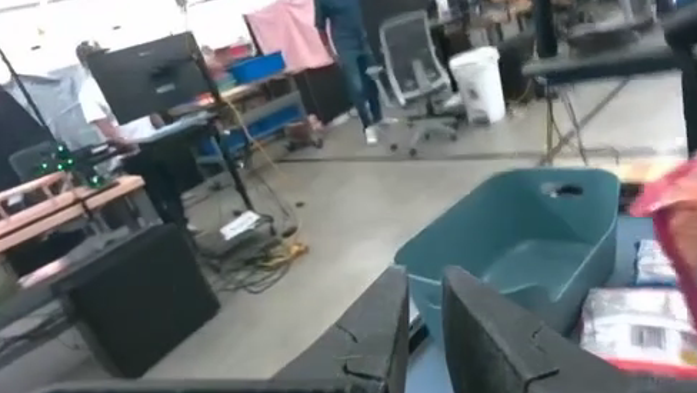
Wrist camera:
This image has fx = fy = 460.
Can you see whether pixel (427, 206) or pixel (297, 192) is farther from the camera? Answer in JSON. Answer: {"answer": "pixel (297, 192)"}
Can you see whether pixel (596, 350) or pixel (307, 82) is farther from the camera? Answer in JSON. Answer: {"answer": "pixel (307, 82)"}
Can you see whether pixel (477, 377) or pixel (52, 89) is farther from the camera? Answer in JSON. Answer: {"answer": "pixel (52, 89)"}
Distance of pixel (512, 7) from the lens? (in meters) Answer in JSON. Answer: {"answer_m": 4.48}
